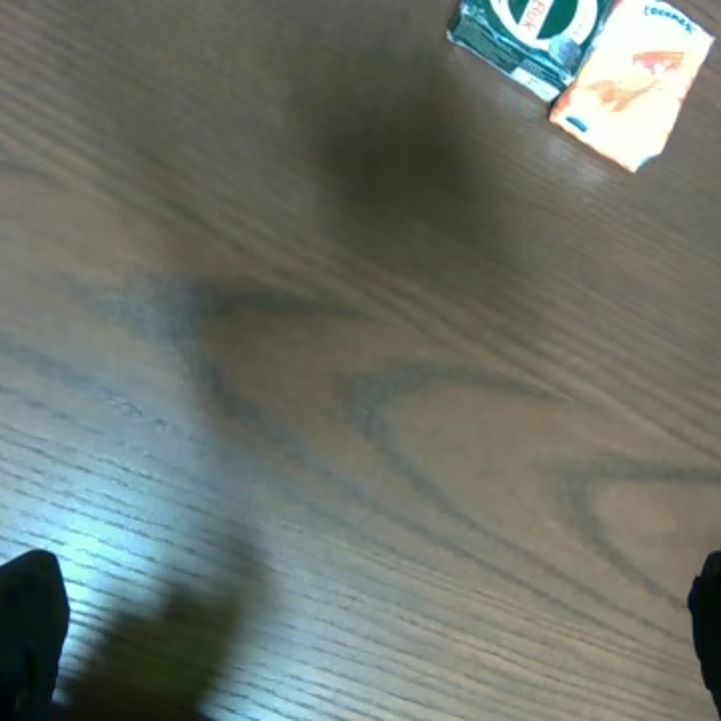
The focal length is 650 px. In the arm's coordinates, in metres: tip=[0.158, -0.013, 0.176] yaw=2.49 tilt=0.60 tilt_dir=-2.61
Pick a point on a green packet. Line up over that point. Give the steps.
Green packet: at (525, 33)
Spot straight below the gripper: (259, 480)
Offset right in the image ~ 0.111 m
Offset up in the image ~ 0.199 m
Image right, in the arm's axes = (cos(yaw), sin(yaw)) = (cos(2.49), sin(2.49)) = (-0.795, 0.606)
Image up, in the arm's axes = (-sin(yaw), cos(yaw)) = (-0.606, -0.795)
Move = offset right * image right + offset up * image up = 0.111 * (-0.795, 0.606) + 0.199 * (-0.606, -0.795) = (-0.209, -0.091) m
New position = tip + move = (0.158, -0.013) + (-0.209, -0.091) = (-0.051, -0.104) m
Length of the move = sqrt((-0.209)**2 + (-0.091)**2) = 0.228 m
Lined up before the move (within 0.02 m)? 0.228 >= 0.02, so no
